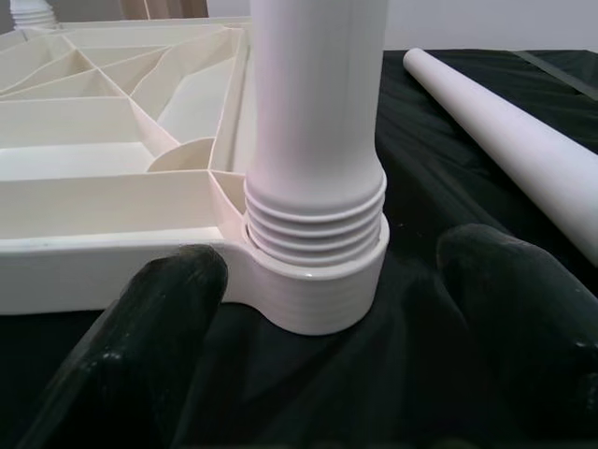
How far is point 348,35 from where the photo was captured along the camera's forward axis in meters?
0.071

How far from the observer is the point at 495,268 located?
0.075 m

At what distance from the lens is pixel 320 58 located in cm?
7.2

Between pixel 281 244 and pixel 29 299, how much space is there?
0.280ft

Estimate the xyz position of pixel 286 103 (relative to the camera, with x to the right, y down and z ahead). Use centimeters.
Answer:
(-0.3, -2.5, 7.9)

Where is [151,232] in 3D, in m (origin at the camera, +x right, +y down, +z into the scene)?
(-0.051, 0.004, 0.129)

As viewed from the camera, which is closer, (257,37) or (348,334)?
(257,37)

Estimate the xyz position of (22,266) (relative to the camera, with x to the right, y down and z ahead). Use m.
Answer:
(-0.082, 0.013, 0.111)

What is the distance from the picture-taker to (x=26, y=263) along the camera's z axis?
0.361 feet

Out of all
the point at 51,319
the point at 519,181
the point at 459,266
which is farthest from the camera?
the point at 519,181

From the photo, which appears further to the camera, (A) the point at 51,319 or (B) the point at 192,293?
(A) the point at 51,319

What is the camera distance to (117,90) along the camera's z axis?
219mm

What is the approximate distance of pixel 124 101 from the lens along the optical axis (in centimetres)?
19.7

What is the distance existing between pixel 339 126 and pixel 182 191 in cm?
6.3

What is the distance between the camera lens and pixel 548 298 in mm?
63

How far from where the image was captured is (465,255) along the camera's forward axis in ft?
0.282

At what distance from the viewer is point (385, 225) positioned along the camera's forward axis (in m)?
0.117

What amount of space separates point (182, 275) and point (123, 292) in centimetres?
1.5

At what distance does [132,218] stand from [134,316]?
67 mm

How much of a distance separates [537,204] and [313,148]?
0.129 meters

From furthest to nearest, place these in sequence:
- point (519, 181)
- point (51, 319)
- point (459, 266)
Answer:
1. point (519, 181)
2. point (51, 319)
3. point (459, 266)

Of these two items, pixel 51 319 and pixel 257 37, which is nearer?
pixel 257 37

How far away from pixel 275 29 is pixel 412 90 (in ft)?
0.991
